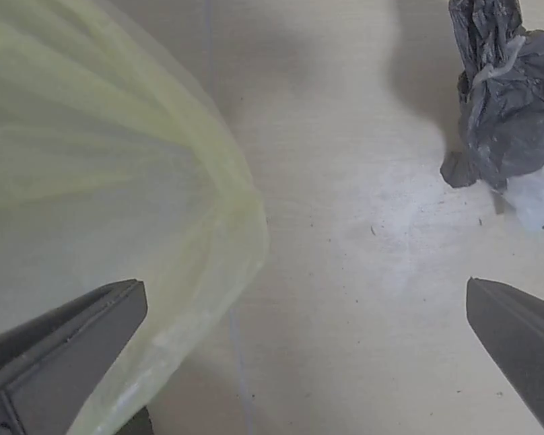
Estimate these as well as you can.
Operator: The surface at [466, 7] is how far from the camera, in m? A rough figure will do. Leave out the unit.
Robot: 0.15
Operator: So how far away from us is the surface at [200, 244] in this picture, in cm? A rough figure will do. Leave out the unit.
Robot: 30
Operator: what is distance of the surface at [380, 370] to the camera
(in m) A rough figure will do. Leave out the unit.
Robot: 0.32
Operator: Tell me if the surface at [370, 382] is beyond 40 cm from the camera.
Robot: Nope
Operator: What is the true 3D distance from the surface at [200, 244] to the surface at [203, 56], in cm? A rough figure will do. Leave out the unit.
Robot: 16
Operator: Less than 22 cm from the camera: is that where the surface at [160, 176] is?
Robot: Nope
